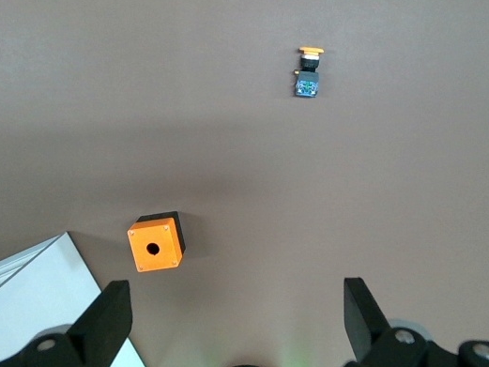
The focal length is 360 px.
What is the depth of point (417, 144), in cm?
61.9
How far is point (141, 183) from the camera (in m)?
0.643
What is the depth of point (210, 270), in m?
0.679
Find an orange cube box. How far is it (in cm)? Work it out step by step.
Location: (156, 237)
Opposite edges: (151, 215), (162, 268)
Size in pixels = √((162 - 151)² + (268 - 215)²) = 54 px
Physical size ≈ 9.4 cm
Distance from the camera = focal length × physical size / size in pixels = 360 × 9.4 / 54 = 62.7 cm
